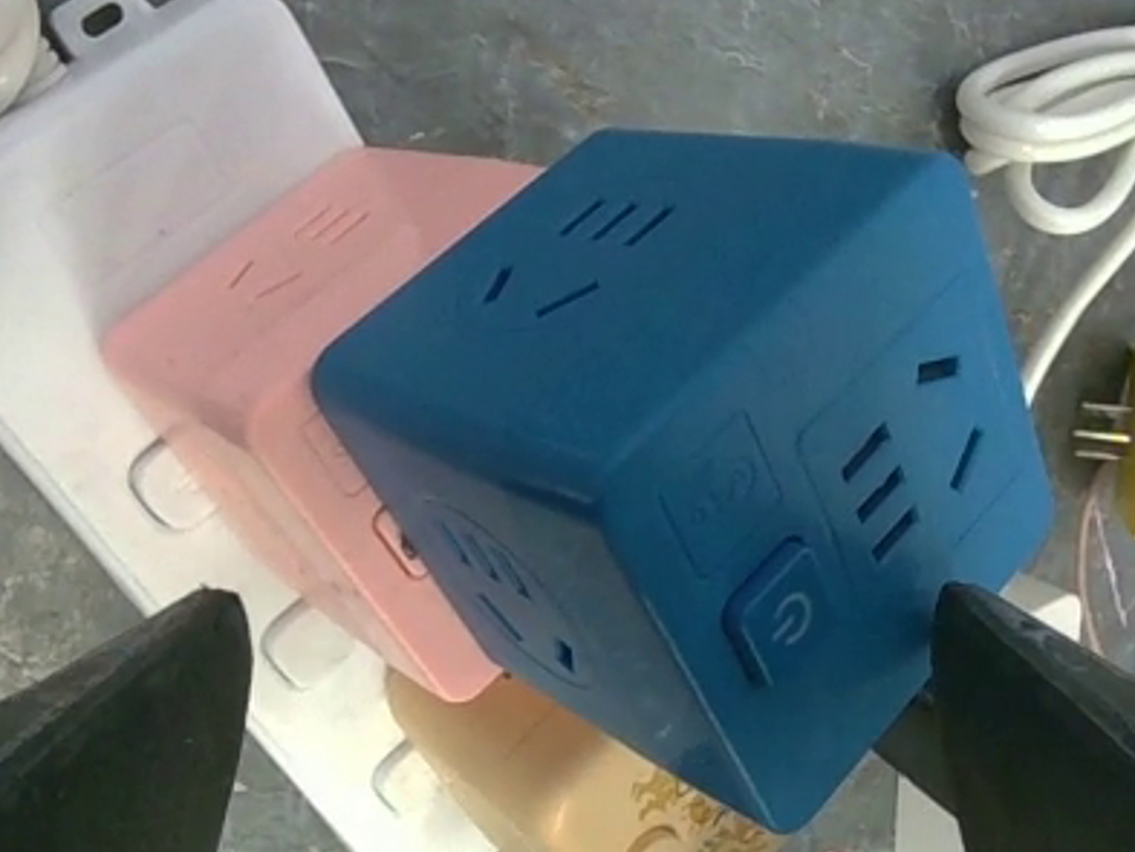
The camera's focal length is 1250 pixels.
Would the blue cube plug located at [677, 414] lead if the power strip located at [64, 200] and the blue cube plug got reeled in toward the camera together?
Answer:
Yes.
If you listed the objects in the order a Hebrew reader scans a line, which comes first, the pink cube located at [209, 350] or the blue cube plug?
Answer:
The blue cube plug.
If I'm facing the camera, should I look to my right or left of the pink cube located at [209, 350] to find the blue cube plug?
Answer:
Left.
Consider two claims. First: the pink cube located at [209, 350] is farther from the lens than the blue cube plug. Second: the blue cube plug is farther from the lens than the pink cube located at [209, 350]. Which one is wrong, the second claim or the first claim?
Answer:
The second claim.
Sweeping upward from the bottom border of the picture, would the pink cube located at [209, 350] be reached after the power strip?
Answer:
No.
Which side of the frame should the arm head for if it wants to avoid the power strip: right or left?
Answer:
Right.
